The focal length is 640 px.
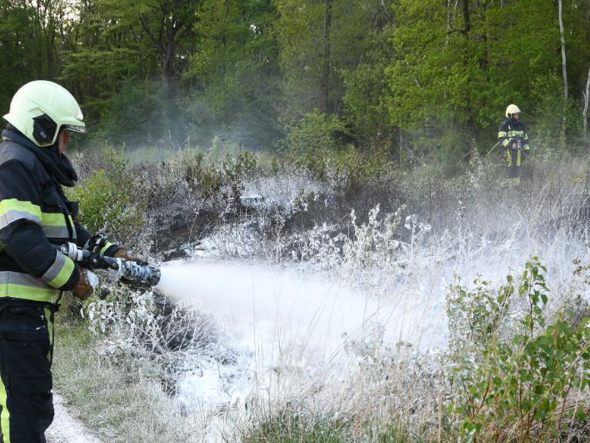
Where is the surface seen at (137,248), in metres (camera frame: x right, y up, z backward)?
(-2.03, -0.35, -8.22)

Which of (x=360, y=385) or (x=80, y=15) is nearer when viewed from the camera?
(x=360, y=385)

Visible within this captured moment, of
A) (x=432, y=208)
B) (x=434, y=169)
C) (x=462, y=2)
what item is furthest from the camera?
(x=462, y=2)

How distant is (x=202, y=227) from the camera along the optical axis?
1020 cm

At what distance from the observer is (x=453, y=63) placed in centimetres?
1829

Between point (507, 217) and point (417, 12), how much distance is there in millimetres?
11610

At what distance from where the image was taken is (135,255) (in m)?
3.83

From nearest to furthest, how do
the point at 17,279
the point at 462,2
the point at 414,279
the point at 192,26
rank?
the point at 17,279
the point at 414,279
the point at 462,2
the point at 192,26

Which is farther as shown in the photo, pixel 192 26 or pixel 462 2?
pixel 192 26

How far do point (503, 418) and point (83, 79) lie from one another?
47.8 m

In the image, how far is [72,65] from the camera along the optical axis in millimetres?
42245

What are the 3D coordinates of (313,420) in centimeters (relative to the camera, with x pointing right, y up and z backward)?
(10, -108, -340)

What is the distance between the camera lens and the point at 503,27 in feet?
64.8

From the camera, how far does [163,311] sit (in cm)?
669

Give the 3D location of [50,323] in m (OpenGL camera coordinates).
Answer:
(-1.31, -0.55, -3.37)

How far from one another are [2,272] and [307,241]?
5587 millimetres

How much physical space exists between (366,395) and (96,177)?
18.6ft

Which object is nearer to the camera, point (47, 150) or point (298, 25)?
point (47, 150)

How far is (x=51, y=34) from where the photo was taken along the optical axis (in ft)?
164

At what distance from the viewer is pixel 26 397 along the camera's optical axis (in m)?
3.12

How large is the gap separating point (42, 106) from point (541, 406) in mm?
2674

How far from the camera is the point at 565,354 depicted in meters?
2.67

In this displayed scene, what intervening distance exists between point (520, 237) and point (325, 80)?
64.3 ft
